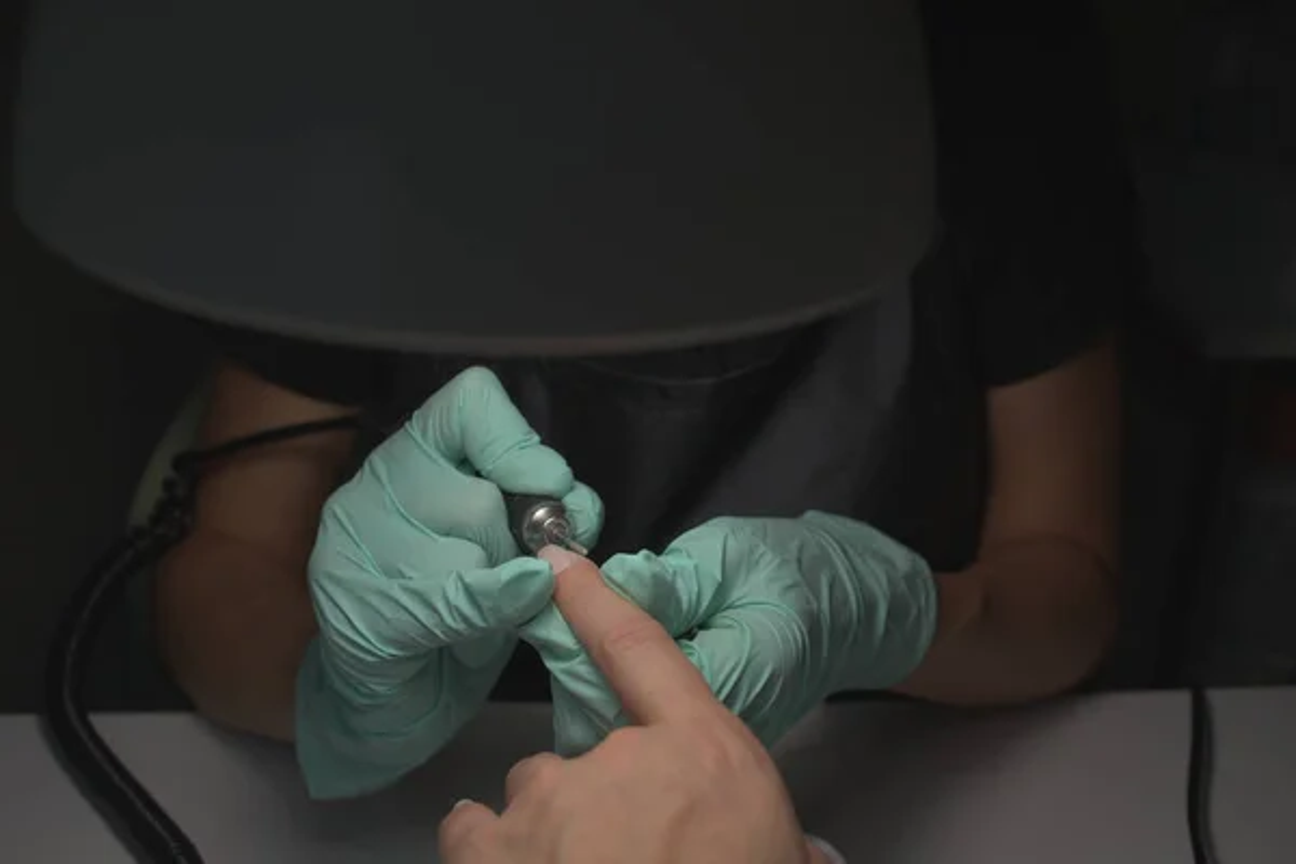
the green latex glove at [422, 584] observed depth: 29.8 in
point [679, 707] distance from viewpoint: 27.0 in
camera-to-point [739, 309] distance: 25.5 in
point [646, 286] depth: 25.0 in
camera depth of point [461, 601]: 29.0 in
